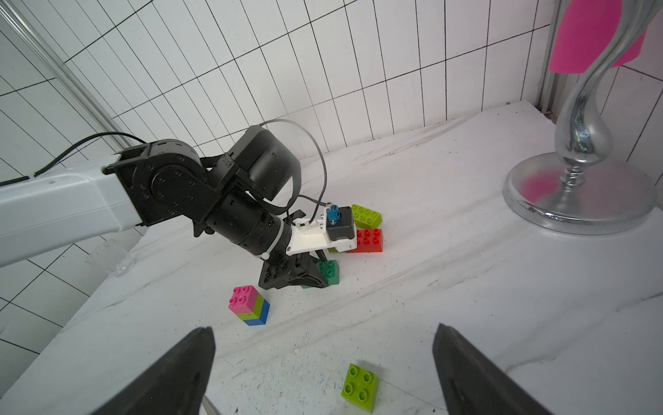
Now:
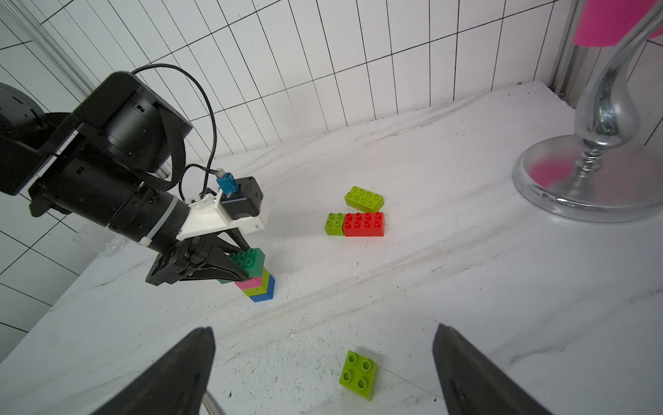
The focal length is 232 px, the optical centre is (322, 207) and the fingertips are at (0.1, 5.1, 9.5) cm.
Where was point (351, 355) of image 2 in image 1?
[352, 368]
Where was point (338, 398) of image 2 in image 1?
[341, 411]
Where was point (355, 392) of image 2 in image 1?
[357, 404]
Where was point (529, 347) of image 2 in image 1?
[522, 357]
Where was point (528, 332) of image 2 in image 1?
[521, 342]
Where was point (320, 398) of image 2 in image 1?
[323, 412]
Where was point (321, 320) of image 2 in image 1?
[324, 335]
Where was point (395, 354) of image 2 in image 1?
[395, 366]
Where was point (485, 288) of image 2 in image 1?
[480, 300]
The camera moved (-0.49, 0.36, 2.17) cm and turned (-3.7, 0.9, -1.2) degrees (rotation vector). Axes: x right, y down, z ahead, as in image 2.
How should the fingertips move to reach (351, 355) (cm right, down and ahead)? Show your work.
In image 1: (352, 368)
Lens distortion: small
Without the rotation = (352, 368) rotated by (3.7, -0.9, 1.2) degrees = (344, 347)
Parallax in y = 347 - 355 = -8 px, too small to triangulate
Estimated depth: about 25.4 cm
Right of the camera: about 3.2 cm
Down from the camera: about 15.1 cm
Offset = (right, down, depth) - fingertips = (3.2, 15.1, 25.4) - (0.1, 5.1, 9.5) = (3.1, 10.0, 15.9) cm
Between the fingers? no
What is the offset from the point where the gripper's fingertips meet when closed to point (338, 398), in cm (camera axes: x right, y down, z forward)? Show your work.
In image 1: (341, 411)
Lens distortion: small
Without the rotation = (341, 411) rotated by (3.7, -0.9, 1.2) degrees = (333, 386)
Parallax in y = 386 - 398 = -12 px
Pixels from centre = 386 - 207 = 179 px
Depth = (focal length * move down - pixels from centre * move ahead) / parallax = (232 * 0.36 - 179 * 2.17) / (-12) = (83.52 - 388.43) / (-12) = -304.91 / (-12) = 25.4 cm
Right of the camera: about 1.8 cm
Down from the camera: about 19.6 cm
Offset = (right, down, depth) - fingertips = (1.8, 19.6, 25.4) - (0.1, 5.1, 9.5) = (1.7, 14.5, 15.9) cm
Between the fingers? no
